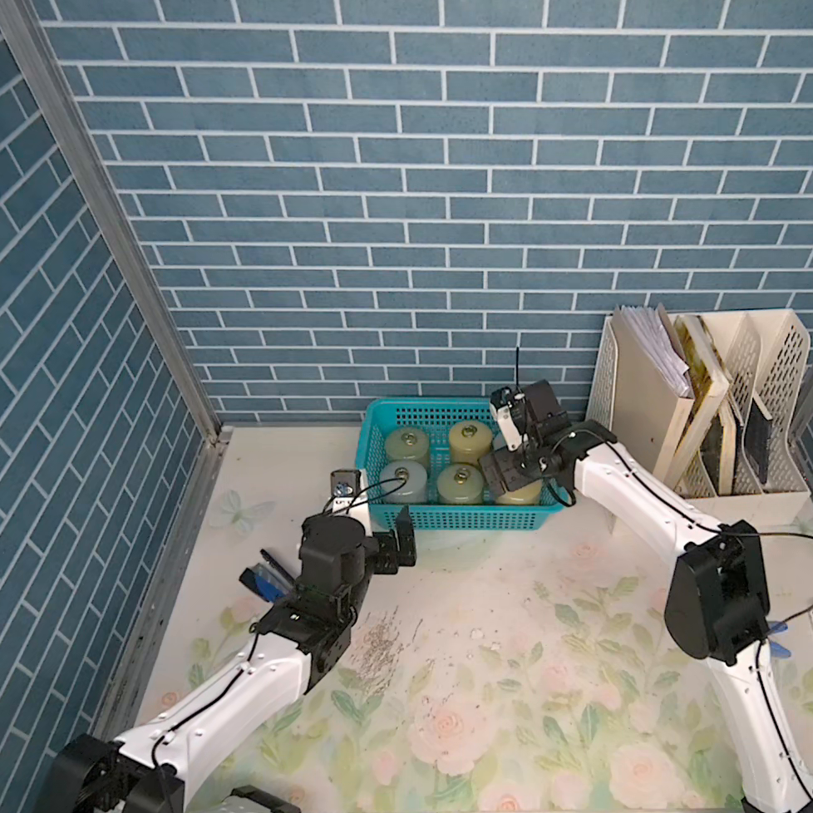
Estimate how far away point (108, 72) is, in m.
0.79
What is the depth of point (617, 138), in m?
0.85
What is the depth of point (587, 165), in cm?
87.6
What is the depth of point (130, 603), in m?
1.00
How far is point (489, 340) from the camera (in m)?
1.12
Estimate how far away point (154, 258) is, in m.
0.99
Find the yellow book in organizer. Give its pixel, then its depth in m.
(701, 382), 0.944 m
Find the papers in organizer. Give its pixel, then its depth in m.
(650, 328), 0.963 m
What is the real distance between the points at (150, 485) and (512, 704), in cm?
71.6
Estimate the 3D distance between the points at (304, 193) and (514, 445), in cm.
48.8
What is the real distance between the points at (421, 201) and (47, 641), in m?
0.80
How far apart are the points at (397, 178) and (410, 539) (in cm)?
53.2
